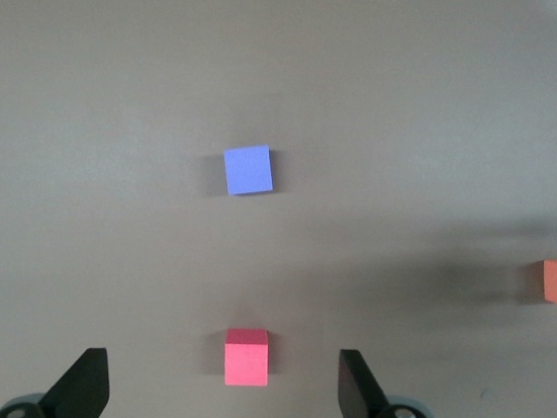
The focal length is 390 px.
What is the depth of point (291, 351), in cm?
61.2
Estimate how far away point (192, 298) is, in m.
0.60
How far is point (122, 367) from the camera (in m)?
0.62
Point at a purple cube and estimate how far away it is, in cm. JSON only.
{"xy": [248, 168], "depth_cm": 52.2}
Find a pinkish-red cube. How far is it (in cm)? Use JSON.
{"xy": [246, 355], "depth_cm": 55.5}
